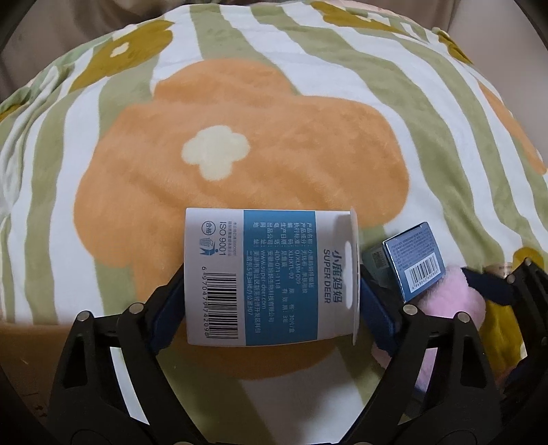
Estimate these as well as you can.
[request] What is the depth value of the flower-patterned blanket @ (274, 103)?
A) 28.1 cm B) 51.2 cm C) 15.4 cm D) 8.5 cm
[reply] C)
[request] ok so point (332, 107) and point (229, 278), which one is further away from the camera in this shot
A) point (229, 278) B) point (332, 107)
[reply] B)
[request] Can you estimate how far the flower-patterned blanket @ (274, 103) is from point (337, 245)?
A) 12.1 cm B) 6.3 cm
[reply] A)
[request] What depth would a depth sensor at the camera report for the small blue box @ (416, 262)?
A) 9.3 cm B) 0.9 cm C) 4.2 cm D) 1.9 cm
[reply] A)
